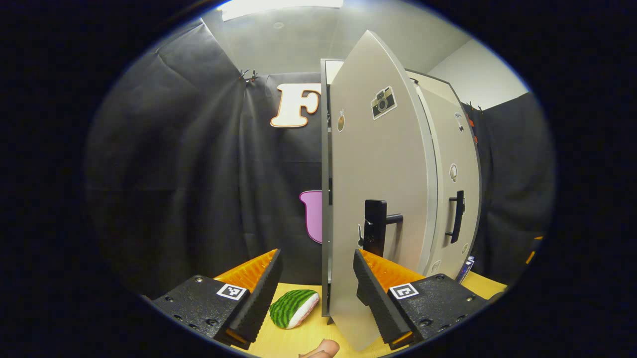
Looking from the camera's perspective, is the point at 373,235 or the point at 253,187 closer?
the point at 373,235

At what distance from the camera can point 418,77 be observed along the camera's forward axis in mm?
384

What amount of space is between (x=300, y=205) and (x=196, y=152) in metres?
0.483

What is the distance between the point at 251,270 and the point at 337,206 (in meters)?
0.249

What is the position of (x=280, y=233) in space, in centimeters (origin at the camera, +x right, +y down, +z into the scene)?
(-17.5, 28.0, 69.3)

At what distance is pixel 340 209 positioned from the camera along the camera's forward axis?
30.8 centimetres

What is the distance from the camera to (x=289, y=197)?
688mm

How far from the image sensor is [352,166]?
0.259m

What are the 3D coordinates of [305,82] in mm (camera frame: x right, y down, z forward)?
(-63, -589, 681)

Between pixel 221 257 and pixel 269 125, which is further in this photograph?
pixel 269 125

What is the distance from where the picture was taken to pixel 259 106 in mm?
683

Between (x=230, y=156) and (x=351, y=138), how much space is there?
0.542m

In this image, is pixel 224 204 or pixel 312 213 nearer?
pixel 224 204

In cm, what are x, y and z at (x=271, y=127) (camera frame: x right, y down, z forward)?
(-21.3, -28.4, 68.0)

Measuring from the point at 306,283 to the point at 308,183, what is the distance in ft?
2.038

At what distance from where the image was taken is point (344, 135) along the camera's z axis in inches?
11.43

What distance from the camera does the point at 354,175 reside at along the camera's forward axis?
0.252 m

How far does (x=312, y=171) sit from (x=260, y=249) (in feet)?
1.608

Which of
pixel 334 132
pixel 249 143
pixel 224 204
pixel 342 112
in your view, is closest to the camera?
pixel 342 112

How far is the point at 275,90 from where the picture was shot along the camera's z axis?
0.682 m

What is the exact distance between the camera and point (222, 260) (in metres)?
0.452

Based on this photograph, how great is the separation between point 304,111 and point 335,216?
22.89 inches

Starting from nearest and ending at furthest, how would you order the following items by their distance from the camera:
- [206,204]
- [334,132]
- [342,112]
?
[342,112], [334,132], [206,204]
